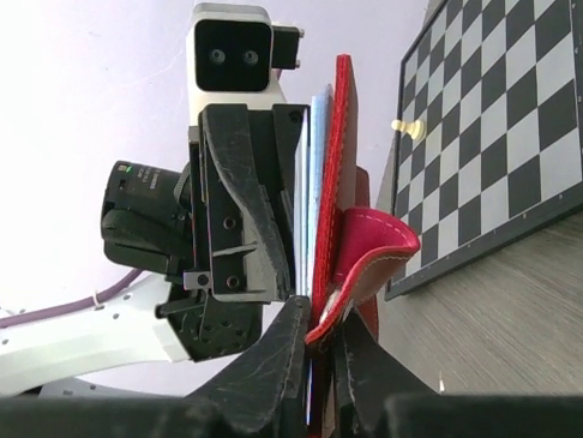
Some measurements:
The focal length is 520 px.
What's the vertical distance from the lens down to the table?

roughly 222 millimeters

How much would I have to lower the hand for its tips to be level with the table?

roughly 186 millimeters

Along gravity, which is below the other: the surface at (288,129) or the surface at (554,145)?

the surface at (554,145)

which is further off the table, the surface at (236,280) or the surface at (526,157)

the surface at (236,280)

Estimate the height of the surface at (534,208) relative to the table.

roughly 20 millimeters

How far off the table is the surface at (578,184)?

roughly 20 millimeters

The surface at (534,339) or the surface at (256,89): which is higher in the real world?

the surface at (256,89)

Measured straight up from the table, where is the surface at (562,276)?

roughly 0 millimeters

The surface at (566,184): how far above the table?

roughly 20 millimeters

